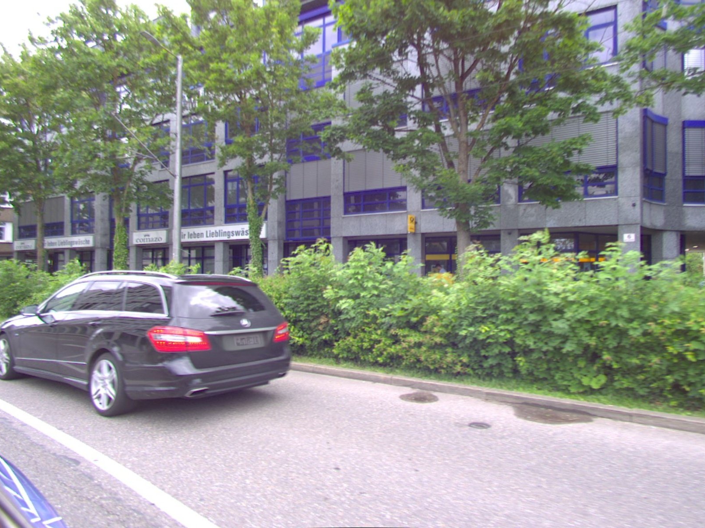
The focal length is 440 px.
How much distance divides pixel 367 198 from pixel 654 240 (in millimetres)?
11046

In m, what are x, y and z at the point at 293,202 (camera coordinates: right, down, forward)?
(-2.91, -2.95, 21.71)

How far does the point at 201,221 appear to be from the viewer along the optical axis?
79.9 feet

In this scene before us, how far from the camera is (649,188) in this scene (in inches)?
618

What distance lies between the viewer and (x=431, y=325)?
20.1 ft

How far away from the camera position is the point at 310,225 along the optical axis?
69.5 feet

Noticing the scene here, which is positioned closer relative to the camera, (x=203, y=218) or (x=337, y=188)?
(x=337, y=188)

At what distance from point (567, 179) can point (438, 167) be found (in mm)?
3476

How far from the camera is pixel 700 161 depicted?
15.5 meters

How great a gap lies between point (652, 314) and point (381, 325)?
138 inches

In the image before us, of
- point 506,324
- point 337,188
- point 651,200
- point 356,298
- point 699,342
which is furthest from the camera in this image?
point 337,188

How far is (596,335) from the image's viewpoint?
4939 millimetres

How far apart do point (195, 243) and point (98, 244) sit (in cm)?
933

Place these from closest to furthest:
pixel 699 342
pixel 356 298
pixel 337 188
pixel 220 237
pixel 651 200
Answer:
pixel 699 342 < pixel 356 298 < pixel 651 200 < pixel 337 188 < pixel 220 237

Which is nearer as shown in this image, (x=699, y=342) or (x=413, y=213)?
(x=699, y=342)

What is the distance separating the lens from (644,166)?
47.3 ft

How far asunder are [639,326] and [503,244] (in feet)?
46.9

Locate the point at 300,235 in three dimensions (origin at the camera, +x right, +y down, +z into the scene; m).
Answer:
(-2.52, -1.34, 21.33)

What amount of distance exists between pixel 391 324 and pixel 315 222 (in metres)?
14.9

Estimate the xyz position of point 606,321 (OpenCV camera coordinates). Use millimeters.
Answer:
(2859, 634, 4861)

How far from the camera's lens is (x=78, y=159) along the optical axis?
22888mm

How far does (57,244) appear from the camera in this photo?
103 ft

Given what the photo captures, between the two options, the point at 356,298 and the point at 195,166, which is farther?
the point at 195,166
